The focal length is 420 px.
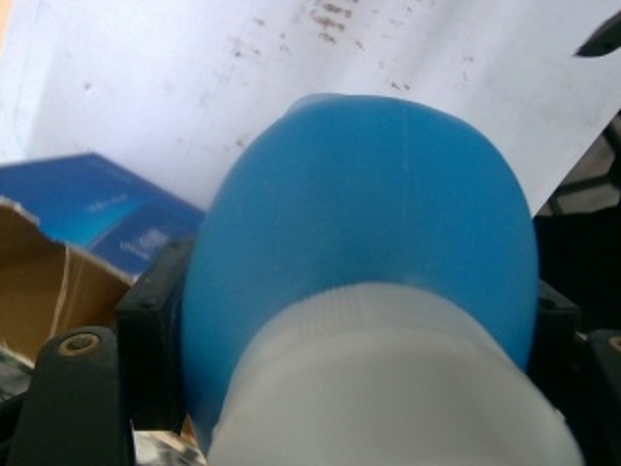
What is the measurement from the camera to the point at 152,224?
326mm

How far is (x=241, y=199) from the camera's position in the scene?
0.250ft

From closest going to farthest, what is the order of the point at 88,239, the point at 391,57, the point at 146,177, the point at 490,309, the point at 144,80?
the point at 490,309, the point at 88,239, the point at 391,57, the point at 144,80, the point at 146,177

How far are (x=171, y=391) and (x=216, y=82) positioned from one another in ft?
1.121

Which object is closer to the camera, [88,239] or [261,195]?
[261,195]

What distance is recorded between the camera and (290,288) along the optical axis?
6.9cm

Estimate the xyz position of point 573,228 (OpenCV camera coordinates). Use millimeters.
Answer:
(314, -6, 524)

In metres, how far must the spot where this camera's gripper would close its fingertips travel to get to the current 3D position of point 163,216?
0.267

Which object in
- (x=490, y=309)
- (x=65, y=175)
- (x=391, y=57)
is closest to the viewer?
(x=490, y=309)

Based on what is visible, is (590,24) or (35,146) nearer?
(590,24)

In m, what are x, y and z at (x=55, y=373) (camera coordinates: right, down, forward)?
(-0.038, 0.021, 0.060)

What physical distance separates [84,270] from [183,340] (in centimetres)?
23.7

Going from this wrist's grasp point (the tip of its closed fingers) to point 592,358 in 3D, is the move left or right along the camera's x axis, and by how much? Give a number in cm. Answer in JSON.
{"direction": "right", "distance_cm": 4.3}

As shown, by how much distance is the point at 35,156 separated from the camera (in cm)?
40.8

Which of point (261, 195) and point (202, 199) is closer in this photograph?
point (261, 195)

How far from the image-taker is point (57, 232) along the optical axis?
0.828 ft

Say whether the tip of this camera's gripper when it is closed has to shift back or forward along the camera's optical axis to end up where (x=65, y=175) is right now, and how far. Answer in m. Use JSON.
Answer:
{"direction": "forward", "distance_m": 0.210}

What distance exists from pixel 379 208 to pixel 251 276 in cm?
2.4

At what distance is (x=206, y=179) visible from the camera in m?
0.397

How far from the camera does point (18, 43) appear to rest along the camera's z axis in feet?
1.238

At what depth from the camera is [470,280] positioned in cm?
7.1

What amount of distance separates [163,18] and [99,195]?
0.543 feet

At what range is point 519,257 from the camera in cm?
7.7

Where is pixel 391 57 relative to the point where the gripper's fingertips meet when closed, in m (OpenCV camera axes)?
(0.064, -0.152, 0.237)

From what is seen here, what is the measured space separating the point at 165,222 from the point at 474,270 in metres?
0.306

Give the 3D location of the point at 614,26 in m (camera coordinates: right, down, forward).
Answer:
(0.128, -0.087, 0.186)

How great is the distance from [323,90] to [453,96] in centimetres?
10.7
